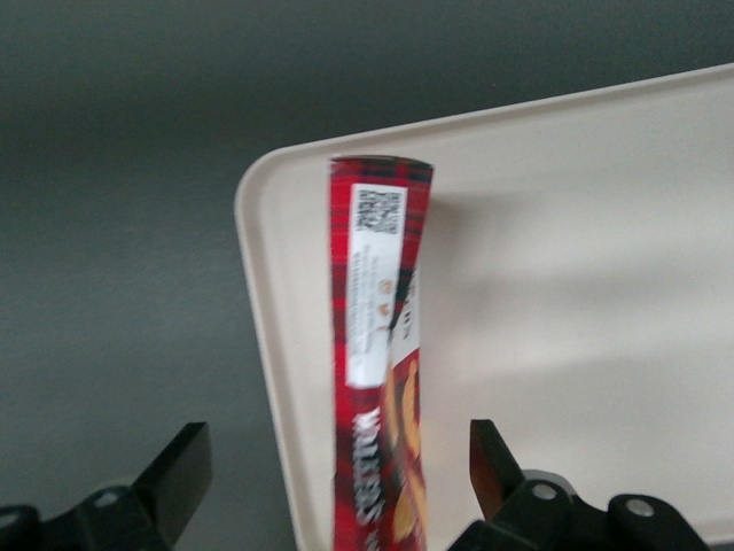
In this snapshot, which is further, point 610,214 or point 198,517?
point 198,517

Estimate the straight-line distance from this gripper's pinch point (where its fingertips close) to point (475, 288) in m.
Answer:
0.131

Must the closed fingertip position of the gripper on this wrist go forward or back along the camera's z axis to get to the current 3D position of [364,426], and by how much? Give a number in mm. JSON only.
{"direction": "back", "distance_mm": 33}

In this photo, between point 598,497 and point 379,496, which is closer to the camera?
point 379,496

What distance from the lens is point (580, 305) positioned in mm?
259

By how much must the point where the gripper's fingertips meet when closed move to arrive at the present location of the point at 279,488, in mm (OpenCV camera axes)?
(-44, 75, 110)

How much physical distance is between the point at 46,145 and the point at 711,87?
0.390 m

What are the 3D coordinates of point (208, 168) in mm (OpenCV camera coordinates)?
(-97, -68, 265)

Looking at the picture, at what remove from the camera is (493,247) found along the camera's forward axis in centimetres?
25.9

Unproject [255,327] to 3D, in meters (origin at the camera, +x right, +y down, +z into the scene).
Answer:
(-0.070, 0.028, 0.269)

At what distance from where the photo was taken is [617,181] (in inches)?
10.02

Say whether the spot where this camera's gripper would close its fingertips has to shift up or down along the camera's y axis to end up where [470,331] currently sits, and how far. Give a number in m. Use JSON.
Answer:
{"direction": "up", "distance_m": 0.023}

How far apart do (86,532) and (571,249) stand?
252 millimetres

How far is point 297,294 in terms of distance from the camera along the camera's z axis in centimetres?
26.6

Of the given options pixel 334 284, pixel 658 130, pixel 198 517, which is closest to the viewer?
pixel 334 284

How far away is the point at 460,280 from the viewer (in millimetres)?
261

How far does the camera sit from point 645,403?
26.0 cm

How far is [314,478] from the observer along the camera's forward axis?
27.0cm

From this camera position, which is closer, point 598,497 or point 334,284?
point 334,284

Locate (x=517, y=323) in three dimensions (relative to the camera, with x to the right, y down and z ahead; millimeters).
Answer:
(87, 24, 261)

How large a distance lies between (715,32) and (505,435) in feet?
0.841

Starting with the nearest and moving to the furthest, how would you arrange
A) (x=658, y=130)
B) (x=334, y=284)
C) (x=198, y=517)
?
(x=334, y=284) → (x=658, y=130) → (x=198, y=517)

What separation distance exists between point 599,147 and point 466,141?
0.250 ft

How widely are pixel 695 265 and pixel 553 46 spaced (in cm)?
15.0

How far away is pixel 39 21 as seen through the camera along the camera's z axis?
0.265 m

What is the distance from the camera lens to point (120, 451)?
10.87 inches

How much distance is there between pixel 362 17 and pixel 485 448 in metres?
0.242
